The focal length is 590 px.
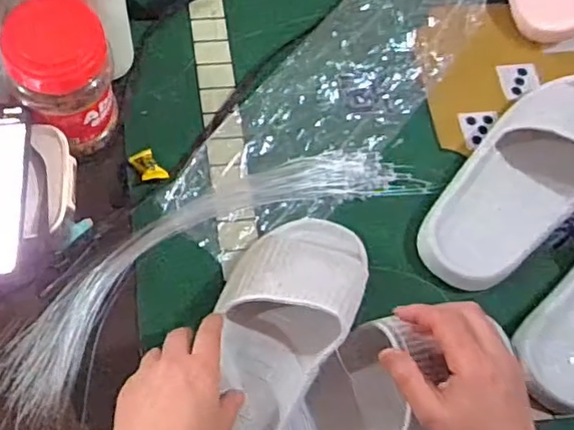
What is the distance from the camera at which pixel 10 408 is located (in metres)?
0.46

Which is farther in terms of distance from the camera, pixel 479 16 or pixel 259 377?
pixel 479 16

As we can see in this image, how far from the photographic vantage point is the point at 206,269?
0.56 m

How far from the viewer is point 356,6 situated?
693mm

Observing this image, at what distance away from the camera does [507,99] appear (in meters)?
0.70

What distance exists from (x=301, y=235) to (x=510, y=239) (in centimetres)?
19.0

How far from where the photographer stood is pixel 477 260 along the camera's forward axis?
1.907 feet

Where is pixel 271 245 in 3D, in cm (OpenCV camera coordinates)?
(-1.6, 2.8, 54.4)

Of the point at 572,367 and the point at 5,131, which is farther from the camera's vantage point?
the point at 572,367

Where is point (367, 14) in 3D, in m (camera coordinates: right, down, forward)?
(0.082, -0.217, 0.696)

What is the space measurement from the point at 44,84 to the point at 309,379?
33.0 cm

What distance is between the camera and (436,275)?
0.59m

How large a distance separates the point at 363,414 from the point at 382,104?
32.3 centimetres

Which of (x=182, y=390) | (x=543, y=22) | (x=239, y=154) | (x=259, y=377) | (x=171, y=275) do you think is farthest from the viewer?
(x=543, y=22)

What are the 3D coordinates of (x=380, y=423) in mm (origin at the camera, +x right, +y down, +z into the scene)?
(76, 175, 506)

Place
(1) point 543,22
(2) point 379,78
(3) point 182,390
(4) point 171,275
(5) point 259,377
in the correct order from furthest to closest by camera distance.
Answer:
(1) point 543,22, (2) point 379,78, (4) point 171,275, (5) point 259,377, (3) point 182,390

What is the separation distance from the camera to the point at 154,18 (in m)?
0.66

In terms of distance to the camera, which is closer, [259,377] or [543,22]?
[259,377]

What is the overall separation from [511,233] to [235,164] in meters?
0.26

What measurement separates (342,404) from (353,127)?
283 mm

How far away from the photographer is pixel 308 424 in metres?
0.50

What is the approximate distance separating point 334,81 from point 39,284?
0.37m

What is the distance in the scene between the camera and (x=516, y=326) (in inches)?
22.88
